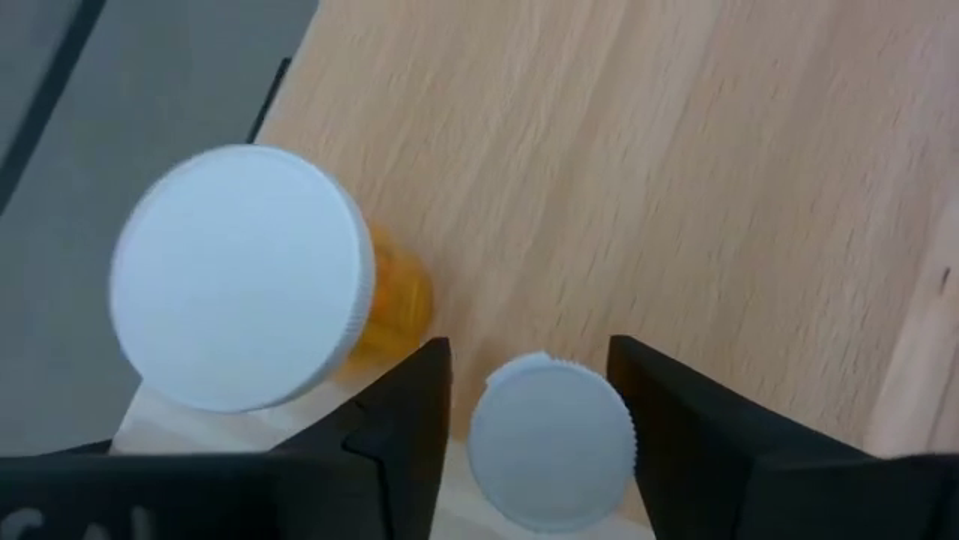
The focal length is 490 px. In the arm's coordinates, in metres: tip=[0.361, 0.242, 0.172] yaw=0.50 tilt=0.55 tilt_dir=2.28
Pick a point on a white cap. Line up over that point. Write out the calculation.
White cap: at (550, 441)
Spot straight below the gripper: (529, 359)
Offset right in the image ≈ 0.004 m
Offset up in the image ≈ -0.013 m
Image right, in the arm's axes = (cos(yaw), sin(yaw)) = (cos(0.50), sin(0.50)) = (0.878, 0.479)
Image up, in the arm's axes = (-sin(yaw), cos(yaw)) = (-0.479, 0.878)
Move = offset right · image right + offset up · image up = 0.004 · (0.878, 0.479) + (-0.013) · (-0.479, 0.878) = (0.010, -0.009) m
Goal = tip + move = (0.361, 0.242) + (0.010, -0.009) = (0.371, 0.233) m
Distance to move = √(0.010² + (-0.009)²) = 0.013 m
Already lined up (within 0.02 m)? 0.013 < 0.02, so yes
